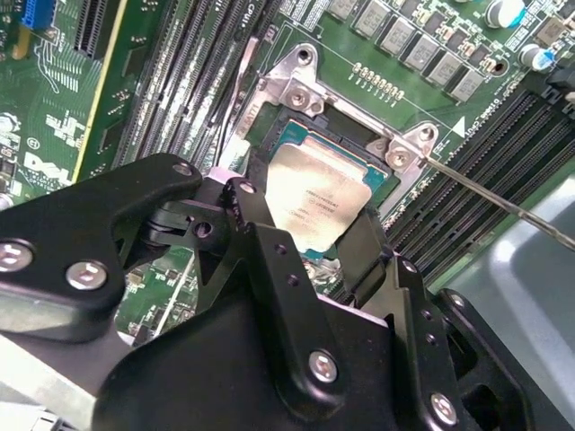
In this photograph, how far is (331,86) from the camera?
133mm

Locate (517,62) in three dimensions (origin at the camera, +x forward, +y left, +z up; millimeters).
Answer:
(126, -83, 54)

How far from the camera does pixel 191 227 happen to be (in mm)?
106

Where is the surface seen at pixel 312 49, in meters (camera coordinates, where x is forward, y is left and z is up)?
(0.126, -0.009, 0.058)

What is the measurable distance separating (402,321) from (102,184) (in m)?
0.08

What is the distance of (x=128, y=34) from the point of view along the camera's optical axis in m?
0.10

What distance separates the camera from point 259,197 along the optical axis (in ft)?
0.37

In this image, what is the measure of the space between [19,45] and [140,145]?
0.05m

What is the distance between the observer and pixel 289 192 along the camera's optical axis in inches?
5.67

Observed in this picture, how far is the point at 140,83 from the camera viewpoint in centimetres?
13.5

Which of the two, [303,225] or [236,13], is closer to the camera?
[236,13]

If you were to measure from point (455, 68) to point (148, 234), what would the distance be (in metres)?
0.12

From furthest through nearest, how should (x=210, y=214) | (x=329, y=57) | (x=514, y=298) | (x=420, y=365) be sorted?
1. (x=514, y=298)
2. (x=329, y=57)
3. (x=210, y=214)
4. (x=420, y=365)

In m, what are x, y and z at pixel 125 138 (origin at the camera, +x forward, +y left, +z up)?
(0.145, 0.066, 0.031)

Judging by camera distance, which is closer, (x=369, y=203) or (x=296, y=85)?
(x=296, y=85)

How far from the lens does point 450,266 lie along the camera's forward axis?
0.17 m

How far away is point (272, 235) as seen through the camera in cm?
9.0

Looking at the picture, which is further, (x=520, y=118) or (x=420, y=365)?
(x=520, y=118)

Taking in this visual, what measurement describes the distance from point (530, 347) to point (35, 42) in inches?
8.56

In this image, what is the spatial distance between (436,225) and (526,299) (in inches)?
1.80

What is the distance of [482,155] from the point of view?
5.66 inches

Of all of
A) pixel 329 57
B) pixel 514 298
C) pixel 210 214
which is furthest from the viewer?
pixel 514 298

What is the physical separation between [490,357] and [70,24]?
0.17 m
